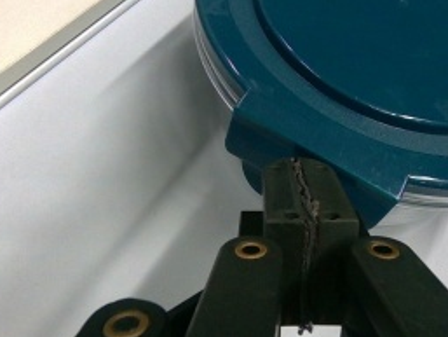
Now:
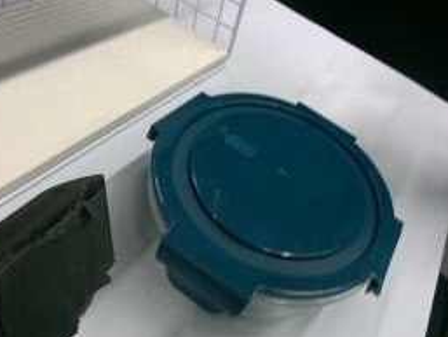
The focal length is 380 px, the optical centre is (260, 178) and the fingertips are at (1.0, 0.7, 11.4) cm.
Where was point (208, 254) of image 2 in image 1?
[314, 131]
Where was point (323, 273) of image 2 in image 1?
out of view
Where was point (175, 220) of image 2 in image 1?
[252, 84]
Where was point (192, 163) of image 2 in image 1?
out of view
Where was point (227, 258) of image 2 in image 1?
[349, 136]
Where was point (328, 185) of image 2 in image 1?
out of view
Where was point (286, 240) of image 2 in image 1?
[430, 101]
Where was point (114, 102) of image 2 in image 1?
out of view
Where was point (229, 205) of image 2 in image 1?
[331, 53]
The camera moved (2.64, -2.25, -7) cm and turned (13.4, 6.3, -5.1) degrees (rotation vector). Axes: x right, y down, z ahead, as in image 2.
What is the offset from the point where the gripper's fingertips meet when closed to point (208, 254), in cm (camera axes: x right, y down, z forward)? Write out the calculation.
Match in image 1: (314, 131)
Lens distortion: small
With the camera's turn undone = (314, 131) rotated by (-13.4, -6.3, 5.1) degrees = (272, 223)
Parallax in x = 272 - 208 = 64 px
Pixels from centre = 272 - 260 = 12 px
Depth = (focal length * move right - pixels from centre * move ahead) / parallax = (380 * 2.64 - 12 * (-7)) / 64 = (1003.2 - (-84)) / 64 = 1087.2 / 64 = 17.0 cm
Right of the camera = (x - centre x) * depth / focal length = (208 - 260) * 17.0 / 380 = -2.3 cm
Down from the camera = (y - centre y) * depth / focal length = (254 - 178) * 17.0 / 380 = 3.4 cm
Offset = (right, down, depth) - fingertips = (-2.3, 3.4, 17.0) - (1.0, 0.7, 11.4) = (-3.3, 2.7, 5.6) cm
Is that point where the fingertips would close? no
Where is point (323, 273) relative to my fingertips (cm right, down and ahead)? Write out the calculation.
Match in image 1: out of view, so can't triangulate
Depth by eye ~ 18.8 cm
Right of the camera = (x - centre x) * depth / focal length = (323 - 260) * 18.8 / 380 = 3.1 cm
Down from the camera = (y - centre y) * depth / focal length = (273 - 178) * 18.8 / 380 = 4.7 cm
Offset = (right, down, depth) - fingertips = (3.1, 4.7, 18.8) - (1.0, 0.7, 11.4) = (2.1, 4.0, 7.4) cm
Is that point where the fingertips would close? no
